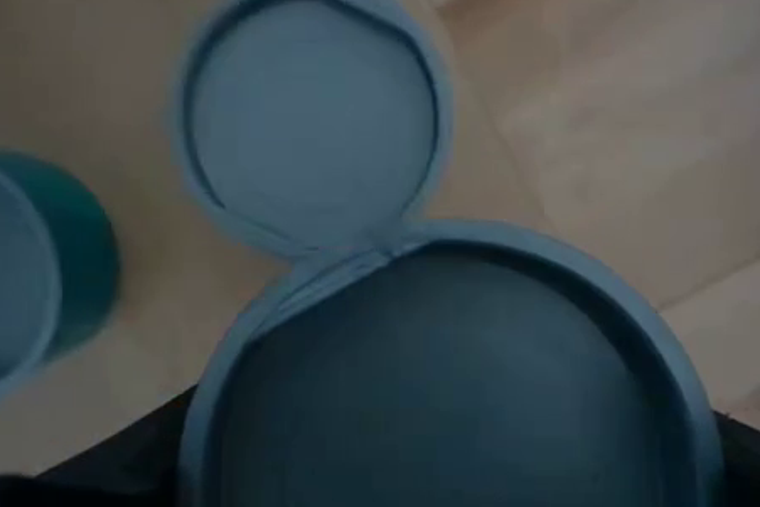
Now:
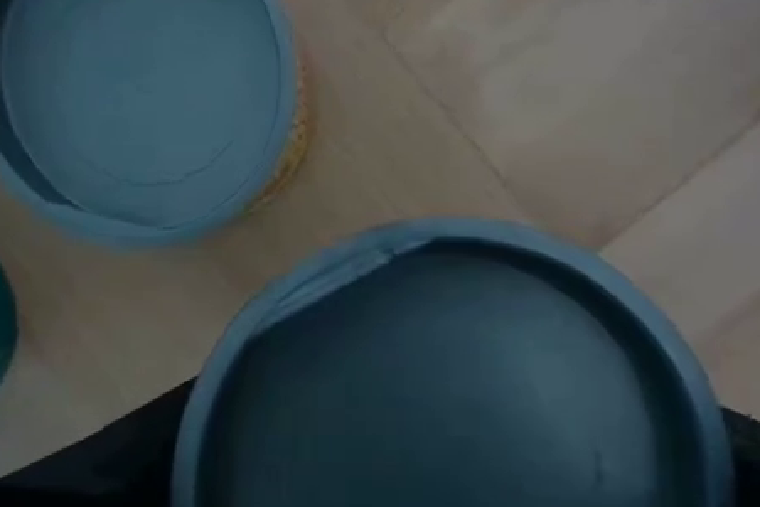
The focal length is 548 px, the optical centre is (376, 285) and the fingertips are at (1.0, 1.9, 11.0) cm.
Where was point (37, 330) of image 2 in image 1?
[138, 299]
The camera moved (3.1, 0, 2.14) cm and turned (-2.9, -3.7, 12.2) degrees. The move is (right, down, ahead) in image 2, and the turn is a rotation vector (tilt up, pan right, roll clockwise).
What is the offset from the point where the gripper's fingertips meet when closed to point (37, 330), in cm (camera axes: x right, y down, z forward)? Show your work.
Same point in image 1: (138, 299)
Lens distortion: small
Corrected for the turn = (138, 299) rotated by (2.9, 3.7, -12.2) degrees = (184, 316)
Parallax in x = 184 - 37 = 147 px
Pixels from centre = 184 - 376 = -192 px
Depth = (focal length · move right - pixels from centre · move ahead) / parallax = (548 · 3.1 - (-192) · 2.14) / 147 = (1698.8 - (-410.88)) / 147 = 2109.68 / 147 = 14.4 cm
Right of the camera = (x - centre x) · depth / focal length = (37 - 376) · 14.4 / 548 = -8.9 cm
Down from the camera = (y - centre y) · depth / focal length = (330 - 285) · 14.4 / 548 = 1.2 cm
Offset = (right, down, depth) - fingertips = (-8.9, 1.2, 14.4) - (1.0, 1.9, 11.0) = (-9.9, -0.7, 3.4) cm
Is that point where the fingertips would close? no
